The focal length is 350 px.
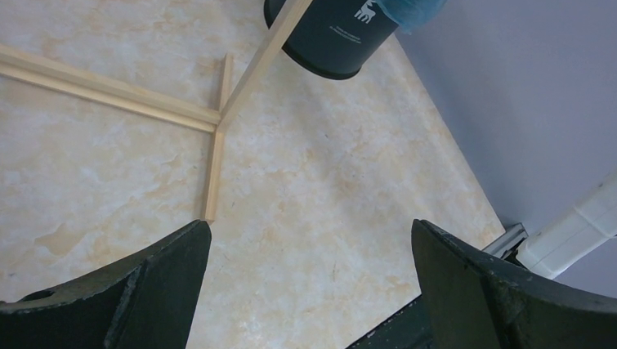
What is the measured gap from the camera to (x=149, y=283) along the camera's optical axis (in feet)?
0.31

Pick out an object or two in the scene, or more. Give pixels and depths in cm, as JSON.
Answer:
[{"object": "bin", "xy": [334, 32], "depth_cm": 59.1}]

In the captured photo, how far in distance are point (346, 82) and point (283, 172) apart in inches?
10.87

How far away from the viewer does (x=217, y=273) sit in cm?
41.8

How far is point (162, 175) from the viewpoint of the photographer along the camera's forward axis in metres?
0.43

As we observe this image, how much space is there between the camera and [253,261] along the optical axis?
0.45 meters

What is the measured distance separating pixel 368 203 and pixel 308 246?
5.83 inches

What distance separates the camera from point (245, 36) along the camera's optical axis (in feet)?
2.01

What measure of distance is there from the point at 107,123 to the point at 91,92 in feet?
0.12

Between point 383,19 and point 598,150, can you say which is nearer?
point 383,19

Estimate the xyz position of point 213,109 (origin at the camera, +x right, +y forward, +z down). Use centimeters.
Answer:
(-12.6, 47.3, -8.6)

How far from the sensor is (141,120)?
451 millimetres

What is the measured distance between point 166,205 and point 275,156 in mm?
179

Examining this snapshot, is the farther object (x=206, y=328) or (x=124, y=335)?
(x=206, y=328)

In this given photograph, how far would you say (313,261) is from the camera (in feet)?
1.62

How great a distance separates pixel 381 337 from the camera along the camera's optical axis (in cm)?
49.4

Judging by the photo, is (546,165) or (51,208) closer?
(51,208)

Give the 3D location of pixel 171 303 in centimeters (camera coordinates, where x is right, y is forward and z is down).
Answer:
(-4.2, 10.8, 4.0)
